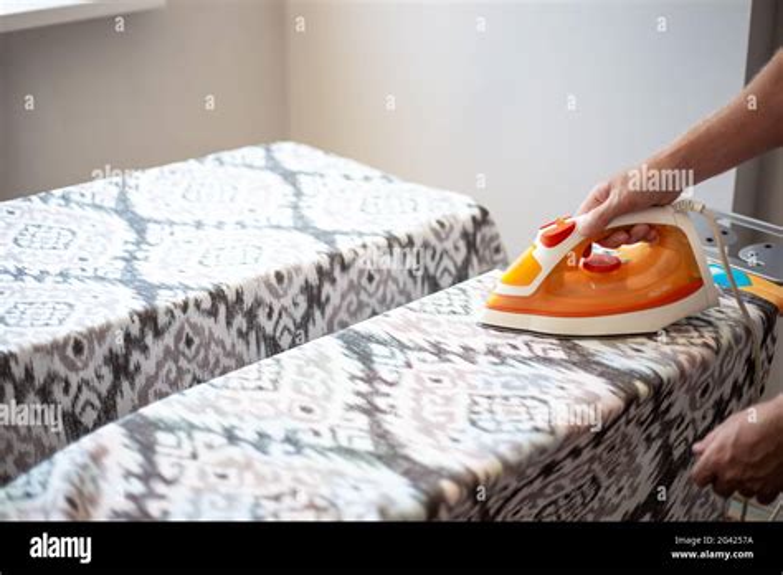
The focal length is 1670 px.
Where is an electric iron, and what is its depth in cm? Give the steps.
Location: (605, 280)
Opposite edges: (486, 303), (706, 265)
Apparent size = sqrt((706 - 486)**2 + (303 - 265)**2) = 223 px
Actual size ~ 26.0 cm
Distance from the camera = focal length * actual size / apparent size = 1670 * 26.0 / 223 = 194.7 cm
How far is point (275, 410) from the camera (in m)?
1.770
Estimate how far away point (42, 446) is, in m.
1.947
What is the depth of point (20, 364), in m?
1.938
